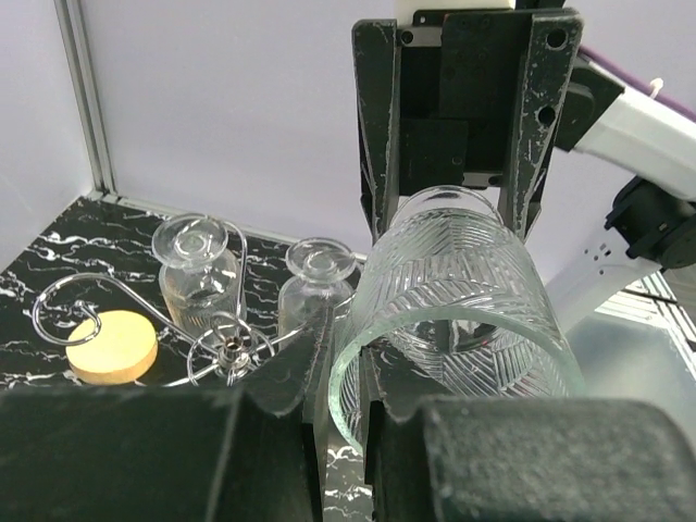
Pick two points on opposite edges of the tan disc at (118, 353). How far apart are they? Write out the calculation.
Actual size: about 8.0 cm
Edges: (99, 334), (141, 375)
Size in pixels = sqrt((141 - 99)^2 + (375 - 334)^2) = 59 px
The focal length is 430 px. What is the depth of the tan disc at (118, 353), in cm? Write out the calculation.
Distance = focal length * actual size / size in pixels = 430 * 8.0 / 59 = 58.3 cm
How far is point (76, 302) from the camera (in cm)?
64.0
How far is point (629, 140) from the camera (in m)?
0.35
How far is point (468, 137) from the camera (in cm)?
23.8
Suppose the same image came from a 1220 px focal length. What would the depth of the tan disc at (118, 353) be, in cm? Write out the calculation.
Distance = focal length * actual size / size in pixels = 1220 * 8.0 / 59 = 165.4 cm
